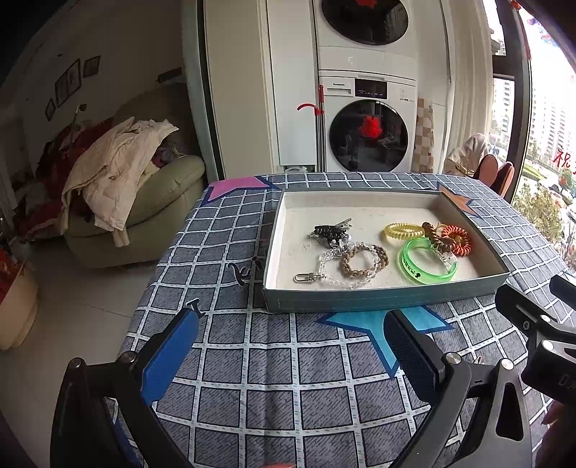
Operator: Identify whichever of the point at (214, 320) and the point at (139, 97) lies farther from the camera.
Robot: The point at (139, 97).
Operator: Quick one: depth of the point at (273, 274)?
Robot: Approx. 23.6 centimetres.
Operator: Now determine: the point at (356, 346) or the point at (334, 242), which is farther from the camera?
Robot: The point at (334, 242).
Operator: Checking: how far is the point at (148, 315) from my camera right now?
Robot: Approx. 21.3 centimetres.
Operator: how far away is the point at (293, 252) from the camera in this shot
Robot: Approx. 28.0 centimetres.
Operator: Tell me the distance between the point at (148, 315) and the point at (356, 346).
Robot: Approx. 22.7 centimetres.
